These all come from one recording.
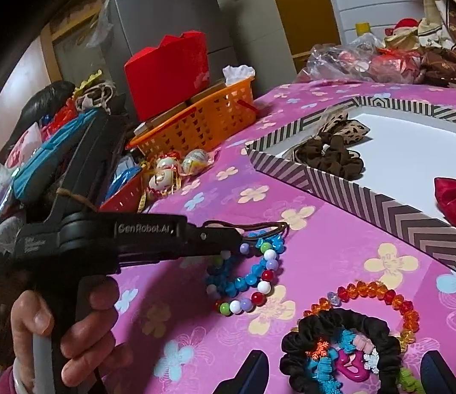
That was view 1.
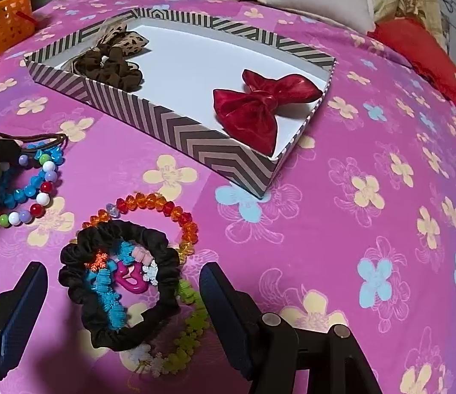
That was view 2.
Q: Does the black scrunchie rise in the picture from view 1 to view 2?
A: yes
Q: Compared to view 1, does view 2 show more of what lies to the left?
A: no
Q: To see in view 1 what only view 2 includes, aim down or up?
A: down
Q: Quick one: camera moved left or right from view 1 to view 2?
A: right
